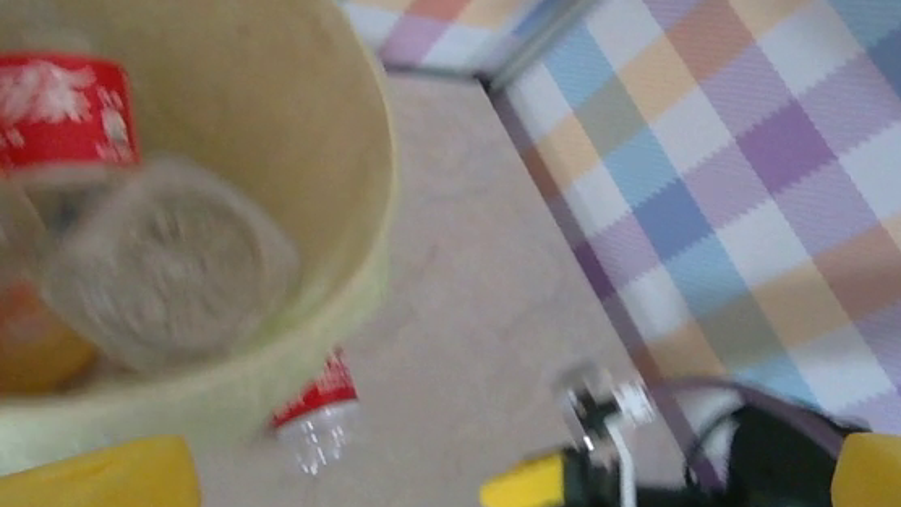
L/R offset to the red-labelled bottle at x=64, y=114 from the tips? Tell me briefly. Answer: 18 cm left, roughly.
How far forward is the red-labelled bottle at x=64, y=114, measured from the fingertips along where the gripper points? Tell me briefly. Answer: 18 cm from the fingertips.
